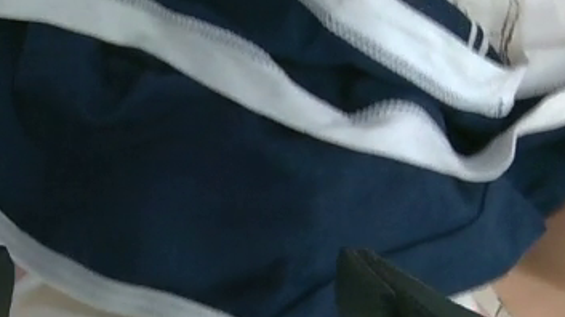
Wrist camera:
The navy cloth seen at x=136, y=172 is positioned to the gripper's left.
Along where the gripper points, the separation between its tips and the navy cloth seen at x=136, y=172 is 3.4 centimetres.
